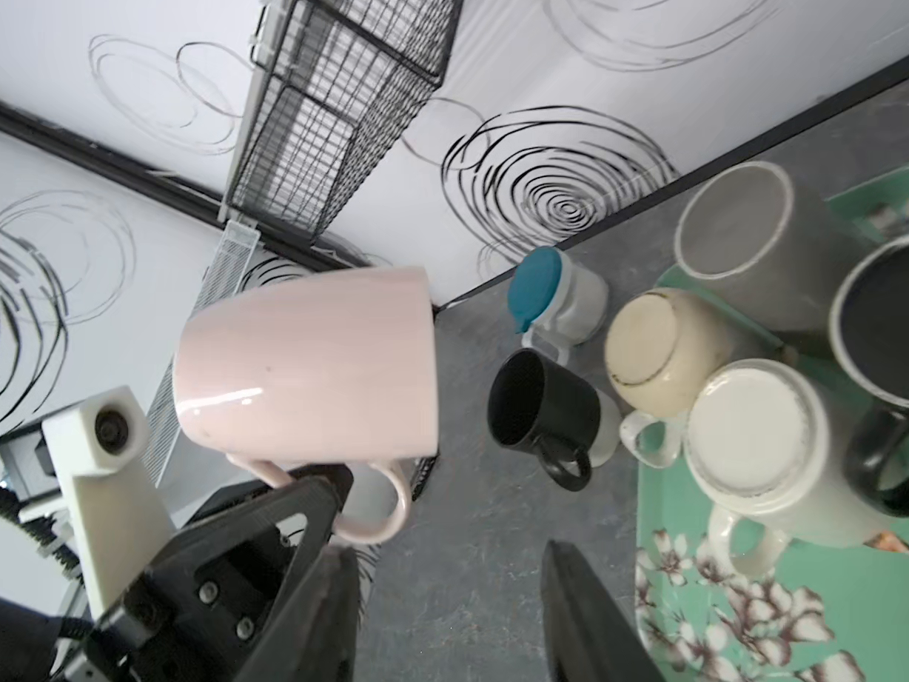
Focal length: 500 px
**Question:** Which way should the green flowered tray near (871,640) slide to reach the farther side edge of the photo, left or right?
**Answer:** left

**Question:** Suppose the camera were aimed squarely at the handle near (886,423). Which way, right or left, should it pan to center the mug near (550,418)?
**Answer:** left

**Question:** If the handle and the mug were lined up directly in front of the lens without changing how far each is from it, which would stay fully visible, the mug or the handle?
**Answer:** the handle

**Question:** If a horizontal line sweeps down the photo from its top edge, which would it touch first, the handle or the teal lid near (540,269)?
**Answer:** the teal lid

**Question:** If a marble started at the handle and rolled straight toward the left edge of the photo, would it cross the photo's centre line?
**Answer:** yes

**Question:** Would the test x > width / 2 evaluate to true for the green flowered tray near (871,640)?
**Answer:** yes

